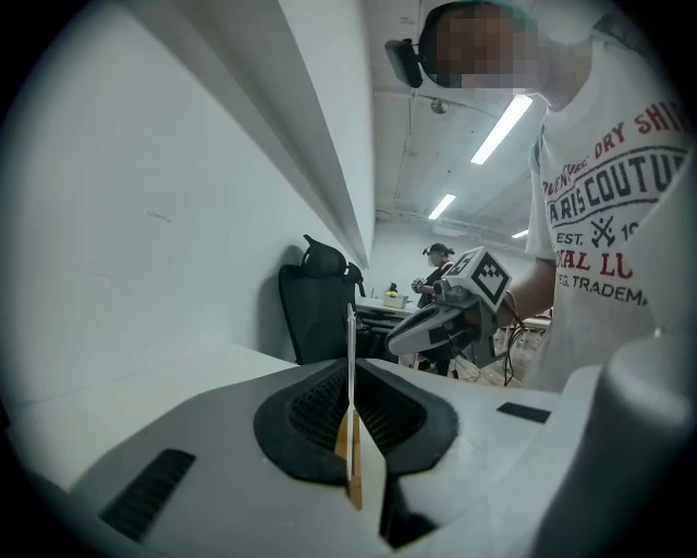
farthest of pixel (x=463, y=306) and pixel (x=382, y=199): pixel (x=382, y=199)
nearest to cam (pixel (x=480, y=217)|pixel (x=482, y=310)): pixel (x=482, y=310)
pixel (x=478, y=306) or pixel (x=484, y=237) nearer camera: pixel (x=478, y=306)
